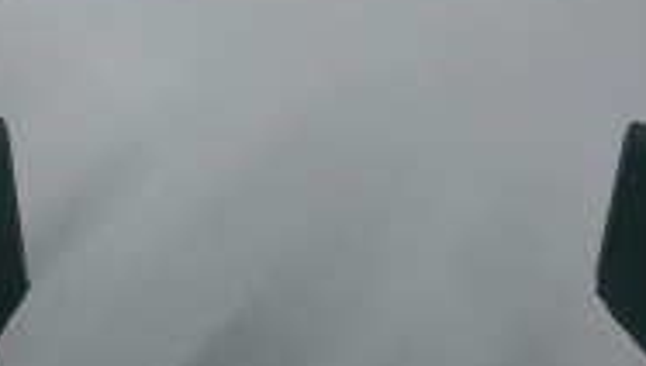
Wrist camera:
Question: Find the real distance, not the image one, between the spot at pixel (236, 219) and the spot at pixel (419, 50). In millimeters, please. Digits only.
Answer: 58

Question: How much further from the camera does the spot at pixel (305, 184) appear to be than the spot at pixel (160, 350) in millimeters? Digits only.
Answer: 20

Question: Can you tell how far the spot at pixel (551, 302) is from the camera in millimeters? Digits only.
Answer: 135

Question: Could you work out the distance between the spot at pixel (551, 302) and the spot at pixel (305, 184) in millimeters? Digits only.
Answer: 50

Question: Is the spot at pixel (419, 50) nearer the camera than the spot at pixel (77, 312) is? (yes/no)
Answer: No

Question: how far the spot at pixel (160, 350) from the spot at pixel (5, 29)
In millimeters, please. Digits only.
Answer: 88

